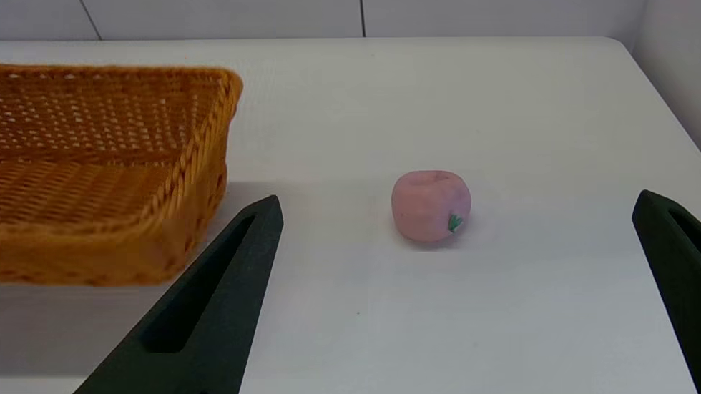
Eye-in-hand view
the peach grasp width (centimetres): 6
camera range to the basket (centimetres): 33
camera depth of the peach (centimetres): 36
